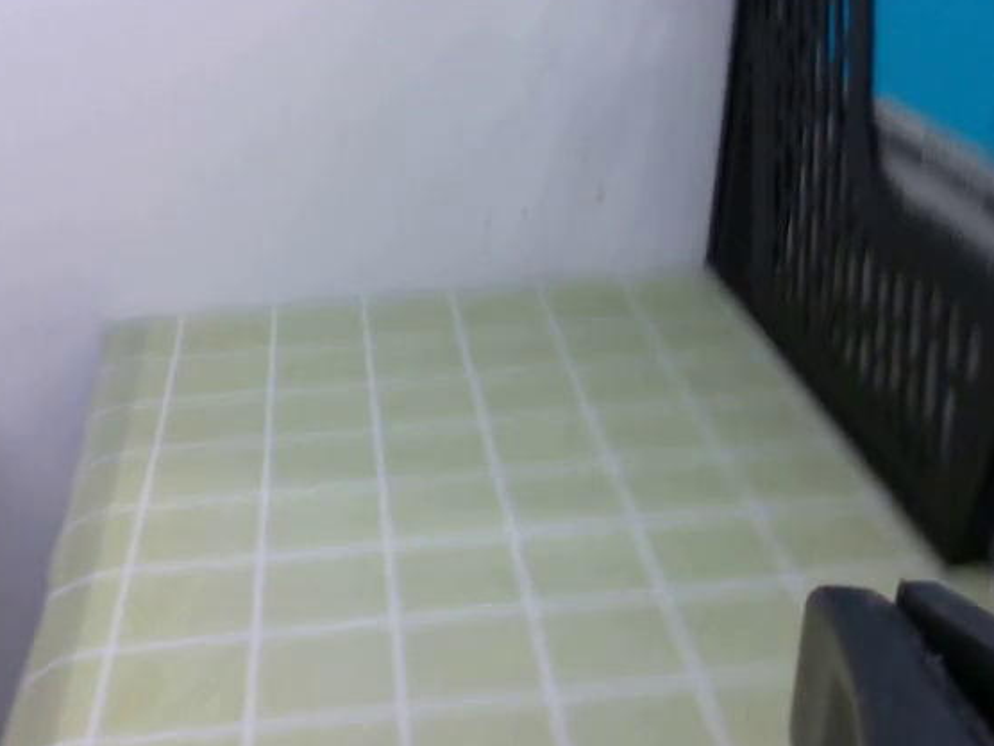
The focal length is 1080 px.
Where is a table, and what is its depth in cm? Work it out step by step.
Position in the image: (428, 541)
Edges: (61, 539), (919, 539)
Size in pixels = 919 - 61 = 858 px
True size: about 33.9 cm
Depth = focal length * true size / size in pixels = 1080 * 33.9 / 858 = 42.7 cm
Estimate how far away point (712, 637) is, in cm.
37.7
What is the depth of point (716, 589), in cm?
39.8
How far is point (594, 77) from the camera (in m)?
0.58
